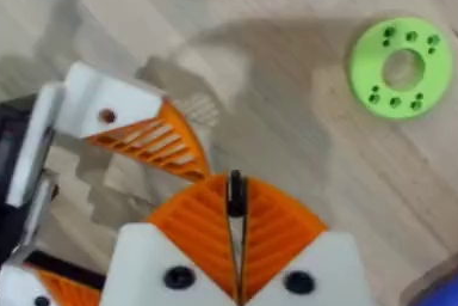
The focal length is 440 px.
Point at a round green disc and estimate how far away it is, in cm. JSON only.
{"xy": [398, 34], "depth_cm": 37.6}
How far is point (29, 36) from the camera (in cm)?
40.6
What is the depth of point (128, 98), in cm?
24.0
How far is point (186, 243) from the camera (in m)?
0.158
